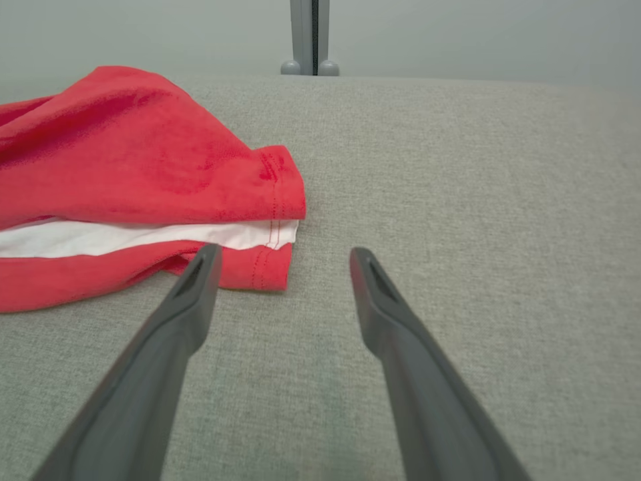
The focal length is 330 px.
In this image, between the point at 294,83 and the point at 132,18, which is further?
the point at 132,18

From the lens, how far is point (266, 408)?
14.8 cm

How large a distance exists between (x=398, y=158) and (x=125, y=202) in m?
0.19

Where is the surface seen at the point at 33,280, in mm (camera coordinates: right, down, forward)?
(-160, 23, 164)

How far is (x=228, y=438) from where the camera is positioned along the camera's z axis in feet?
0.46

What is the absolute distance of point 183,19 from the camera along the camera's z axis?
1.779ft

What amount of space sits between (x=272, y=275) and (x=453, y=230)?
114 millimetres

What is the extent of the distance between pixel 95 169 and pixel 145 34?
544 millimetres

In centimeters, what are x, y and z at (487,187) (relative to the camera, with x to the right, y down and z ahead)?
(11.2, -3.6, 22.9)

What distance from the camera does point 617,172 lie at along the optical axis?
242 mm

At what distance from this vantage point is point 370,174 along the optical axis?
0.23 metres

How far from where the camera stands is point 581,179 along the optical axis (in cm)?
23.7

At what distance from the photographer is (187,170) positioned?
0.19 m

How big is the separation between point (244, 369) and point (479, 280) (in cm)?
13.4

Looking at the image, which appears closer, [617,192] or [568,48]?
[617,192]

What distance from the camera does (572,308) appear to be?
0.18m

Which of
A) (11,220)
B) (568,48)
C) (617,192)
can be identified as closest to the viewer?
(11,220)

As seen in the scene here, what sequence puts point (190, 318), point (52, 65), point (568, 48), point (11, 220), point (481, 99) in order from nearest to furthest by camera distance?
point (190, 318) < point (11, 220) < point (481, 99) < point (568, 48) < point (52, 65)

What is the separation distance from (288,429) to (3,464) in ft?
0.44

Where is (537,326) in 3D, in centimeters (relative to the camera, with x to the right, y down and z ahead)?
(10.9, 4.3, 17.3)

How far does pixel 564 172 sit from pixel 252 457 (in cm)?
26.7

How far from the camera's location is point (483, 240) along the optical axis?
0.665ft
